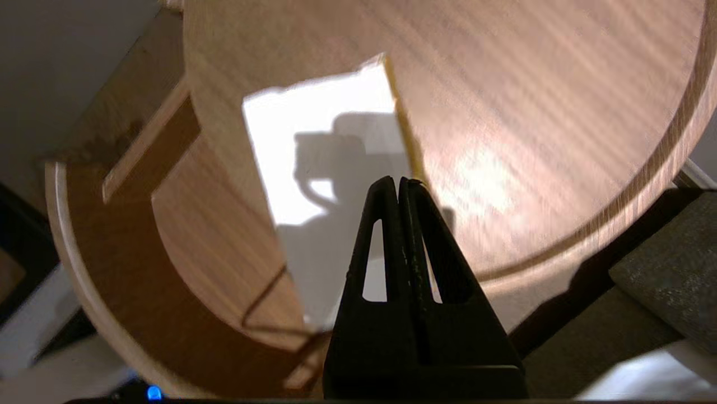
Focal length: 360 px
| the spot at column 217, row 19 depth (centimeters) | 28.1 |
| depth to the spot at column 228, row 208 (centimeters) | 40.8 |
| the spot at column 47, row 260 depth from viewpoint (centimeters) | 43.0 |
| viewer distance to the spot at column 392, row 41 (centimeters) | 26.2 |
| the spot at column 45, row 250 distance to camera (centimeters) | 43.1 |
